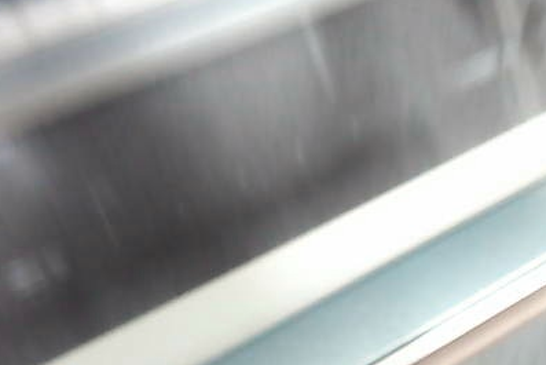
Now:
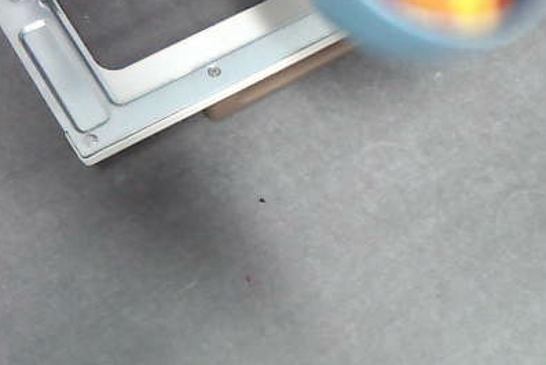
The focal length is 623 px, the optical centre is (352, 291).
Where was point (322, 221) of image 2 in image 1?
out of view
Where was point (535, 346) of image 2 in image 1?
out of view
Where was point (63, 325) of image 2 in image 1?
out of view
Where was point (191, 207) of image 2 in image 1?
out of view
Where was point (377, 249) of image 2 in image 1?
out of view
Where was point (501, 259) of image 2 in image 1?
out of view
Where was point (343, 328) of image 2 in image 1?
out of view
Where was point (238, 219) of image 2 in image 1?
out of view
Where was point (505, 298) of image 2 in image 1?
out of view
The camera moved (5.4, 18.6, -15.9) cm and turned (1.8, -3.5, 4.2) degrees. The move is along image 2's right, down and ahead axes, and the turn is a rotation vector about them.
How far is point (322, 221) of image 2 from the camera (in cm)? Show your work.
Match in image 1: out of view, so can't triangulate
Depth by eye ~ 37.7 cm
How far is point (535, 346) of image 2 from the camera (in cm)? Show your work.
Match in image 1: out of view, so can't triangulate
Depth by eye ~ 37.1 cm
